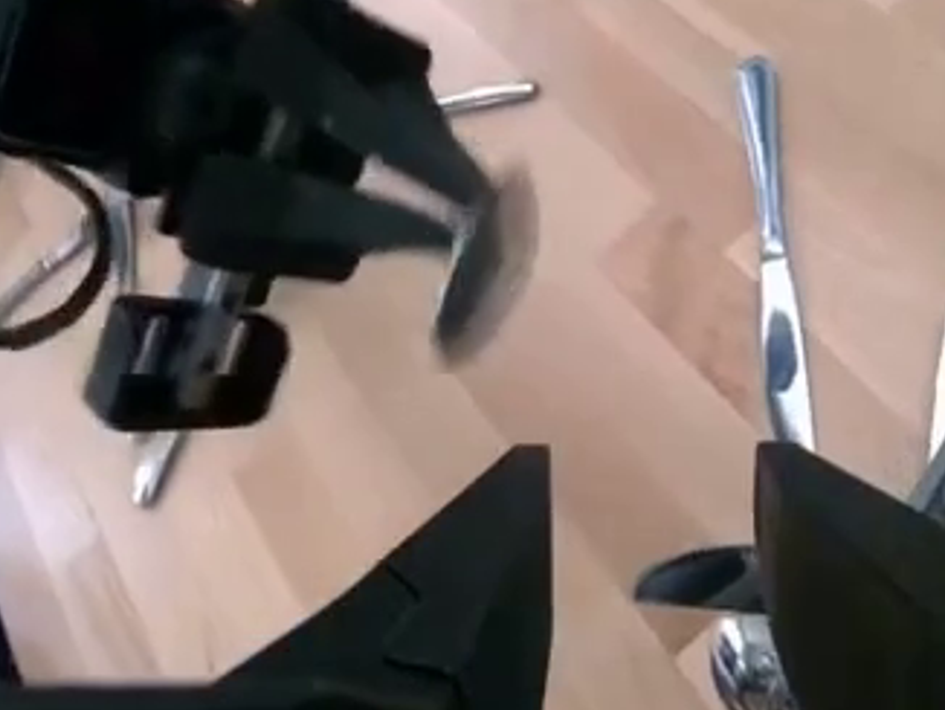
The left/right gap between the gripper fingers and the table knife at (769, 285) measures 84 mm right.
From the viewpoint of this photo, the table knife at (769, 285) is 438 mm away.
